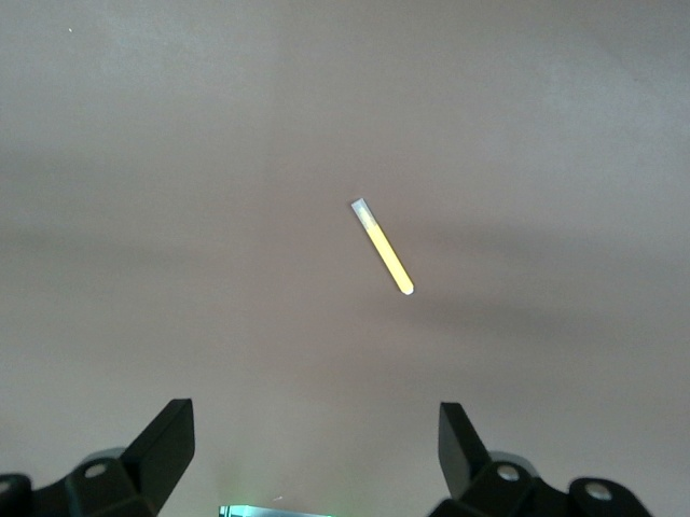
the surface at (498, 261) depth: 51.1 centimeters
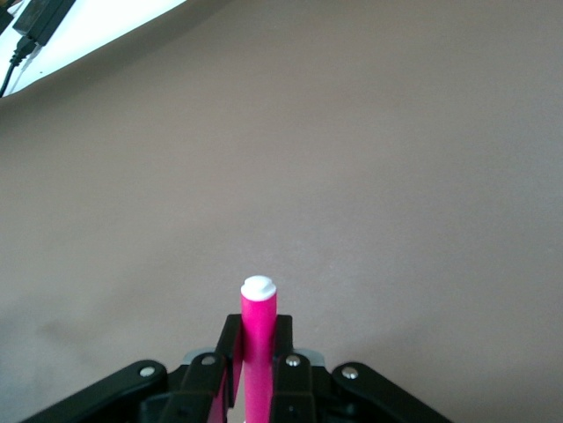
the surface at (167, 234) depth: 38.6 centimeters
